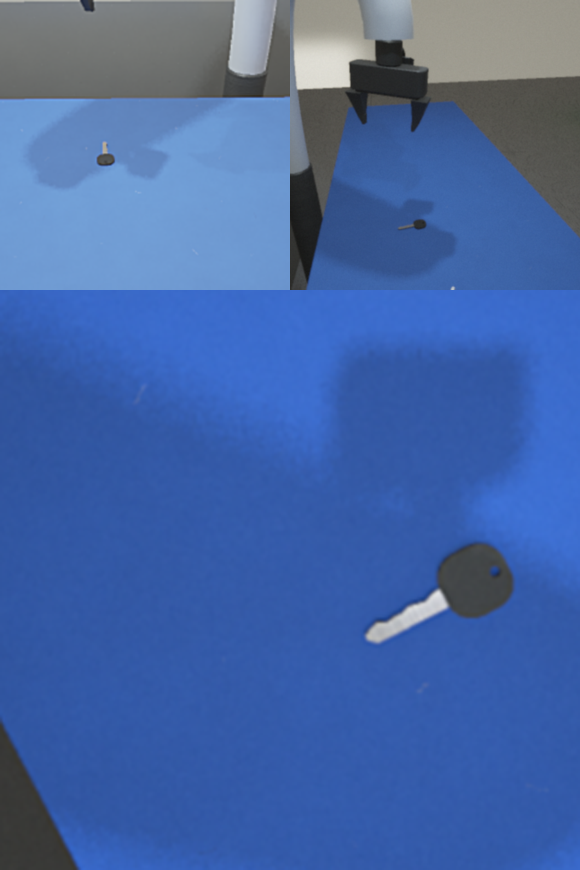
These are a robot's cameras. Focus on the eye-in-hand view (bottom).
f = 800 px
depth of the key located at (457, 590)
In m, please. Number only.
0.31

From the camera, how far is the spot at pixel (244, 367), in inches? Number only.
12

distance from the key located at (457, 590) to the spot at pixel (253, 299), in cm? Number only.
13

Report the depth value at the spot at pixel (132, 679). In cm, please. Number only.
33

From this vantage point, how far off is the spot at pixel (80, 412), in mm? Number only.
316

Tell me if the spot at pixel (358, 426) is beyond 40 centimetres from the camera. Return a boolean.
False

